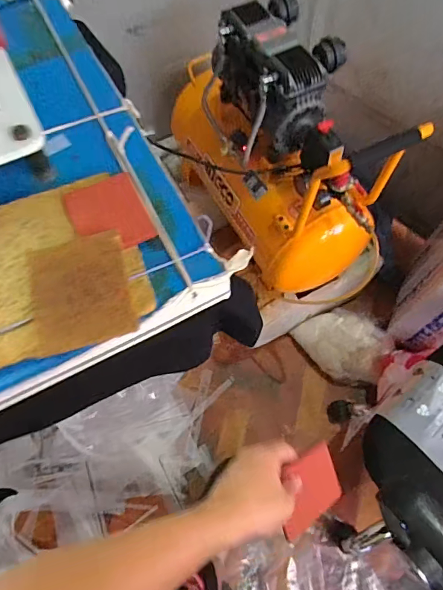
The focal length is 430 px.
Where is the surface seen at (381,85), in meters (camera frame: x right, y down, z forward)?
(0.499, -0.655, 1.312)

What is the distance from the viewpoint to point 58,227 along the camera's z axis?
0.479 m

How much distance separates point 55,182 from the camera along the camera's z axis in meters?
0.522

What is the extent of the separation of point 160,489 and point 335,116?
1.359 m

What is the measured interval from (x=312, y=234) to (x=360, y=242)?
189 mm

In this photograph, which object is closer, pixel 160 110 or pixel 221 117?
pixel 221 117

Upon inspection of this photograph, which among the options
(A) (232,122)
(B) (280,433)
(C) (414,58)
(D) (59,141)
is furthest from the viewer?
(B) (280,433)

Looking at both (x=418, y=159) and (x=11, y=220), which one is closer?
(x=11, y=220)

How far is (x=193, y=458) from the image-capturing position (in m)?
1.332

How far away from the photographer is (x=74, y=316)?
0.419m

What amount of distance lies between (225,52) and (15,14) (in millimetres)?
456

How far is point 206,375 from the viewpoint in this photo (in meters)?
1.417

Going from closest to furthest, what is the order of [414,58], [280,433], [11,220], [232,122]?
[11,220] → [232,122] → [414,58] → [280,433]

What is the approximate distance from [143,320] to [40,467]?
107.7 cm

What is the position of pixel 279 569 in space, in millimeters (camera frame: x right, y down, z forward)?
(160, 761, 1194)

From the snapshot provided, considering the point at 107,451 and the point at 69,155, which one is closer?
the point at 69,155

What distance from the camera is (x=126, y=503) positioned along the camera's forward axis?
127.7cm

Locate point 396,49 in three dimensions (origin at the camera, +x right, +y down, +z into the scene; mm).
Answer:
(499, -703, 1195)

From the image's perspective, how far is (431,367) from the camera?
2.913 ft

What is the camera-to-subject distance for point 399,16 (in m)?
1.127

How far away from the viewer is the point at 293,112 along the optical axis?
0.873m

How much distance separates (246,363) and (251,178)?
649 millimetres

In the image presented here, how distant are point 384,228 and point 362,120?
0.385 metres
